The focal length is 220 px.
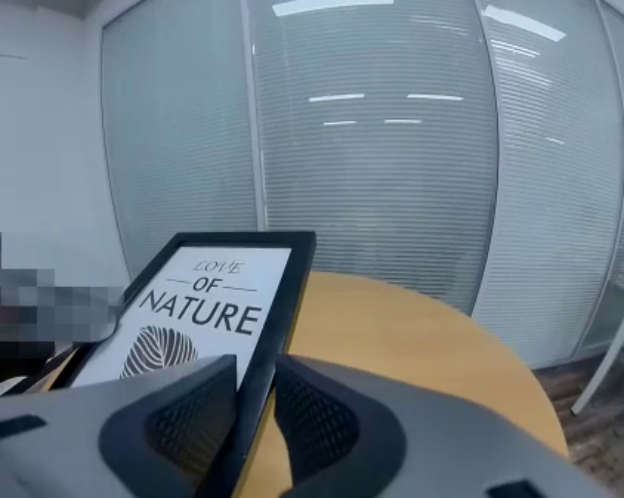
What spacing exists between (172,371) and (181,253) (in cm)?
11.8

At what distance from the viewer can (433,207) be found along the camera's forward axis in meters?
0.97

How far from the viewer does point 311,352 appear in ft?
1.46

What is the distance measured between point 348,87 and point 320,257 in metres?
0.78

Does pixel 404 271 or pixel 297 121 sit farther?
pixel 404 271

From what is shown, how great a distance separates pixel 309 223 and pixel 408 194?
45.9cm

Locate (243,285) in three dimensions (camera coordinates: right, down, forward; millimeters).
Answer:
(-44, 25, 141)

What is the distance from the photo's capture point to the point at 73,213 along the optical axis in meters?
0.90

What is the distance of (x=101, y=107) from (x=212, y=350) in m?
1.81

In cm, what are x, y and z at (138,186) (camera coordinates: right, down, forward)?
(-103.9, -38.7, 106.1)

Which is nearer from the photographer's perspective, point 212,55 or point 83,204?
point 212,55

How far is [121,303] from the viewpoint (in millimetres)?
139

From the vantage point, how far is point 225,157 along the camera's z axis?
38.59 inches

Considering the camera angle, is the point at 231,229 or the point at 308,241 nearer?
the point at 308,241

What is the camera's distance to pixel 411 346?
47.6 centimetres

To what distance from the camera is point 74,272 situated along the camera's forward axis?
0.93 m

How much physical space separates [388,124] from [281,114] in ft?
1.51

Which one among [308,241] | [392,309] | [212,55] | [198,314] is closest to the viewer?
[198,314]

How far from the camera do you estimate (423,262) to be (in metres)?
1.05

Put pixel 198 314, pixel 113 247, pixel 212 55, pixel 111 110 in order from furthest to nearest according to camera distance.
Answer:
pixel 113 247
pixel 111 110
pixel 212 55
pixel 198 314

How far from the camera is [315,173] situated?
38.58 inches

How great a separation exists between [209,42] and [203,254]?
1.28 m

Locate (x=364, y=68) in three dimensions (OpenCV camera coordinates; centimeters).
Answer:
(26.1, -75.0, 81.2)
